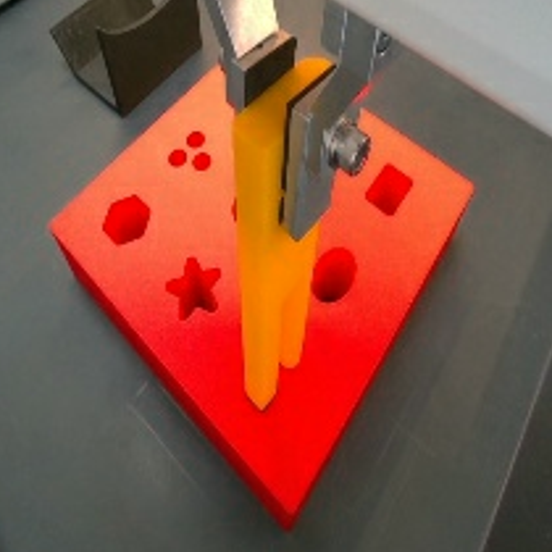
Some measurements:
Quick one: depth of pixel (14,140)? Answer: around 40.1 cm
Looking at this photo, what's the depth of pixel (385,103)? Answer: around 43.1 cm
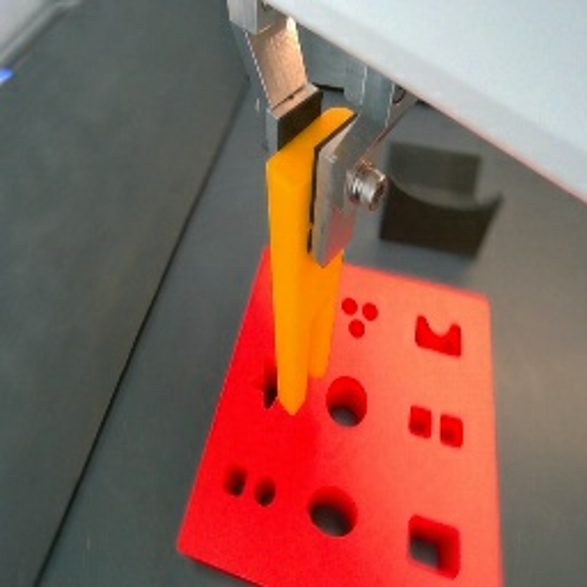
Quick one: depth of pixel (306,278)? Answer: around 15.3 cm
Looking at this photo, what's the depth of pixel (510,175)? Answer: around 49.8 cm
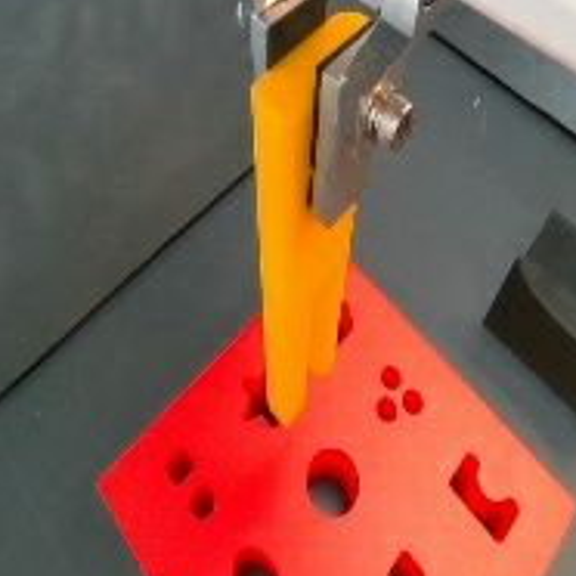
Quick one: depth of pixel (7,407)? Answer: around 40.0 cm
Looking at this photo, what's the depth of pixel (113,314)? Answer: around 44.0 cm
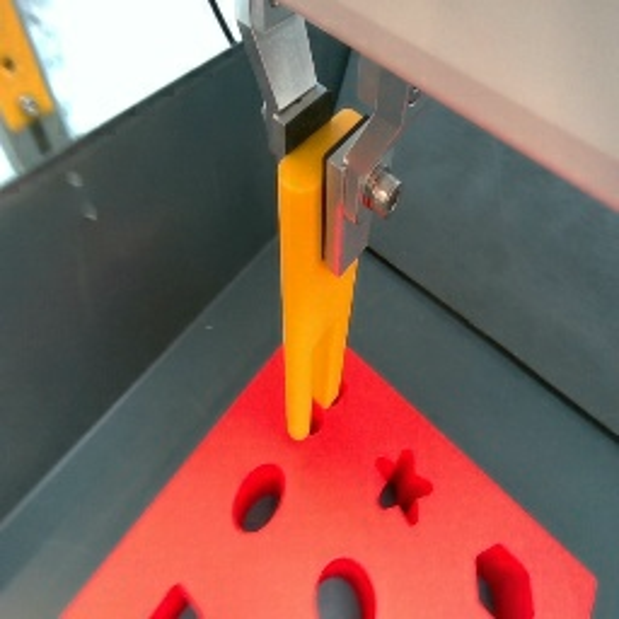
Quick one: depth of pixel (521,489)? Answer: around 30.2 cm
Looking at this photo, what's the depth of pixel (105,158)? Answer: around 26.3 cm
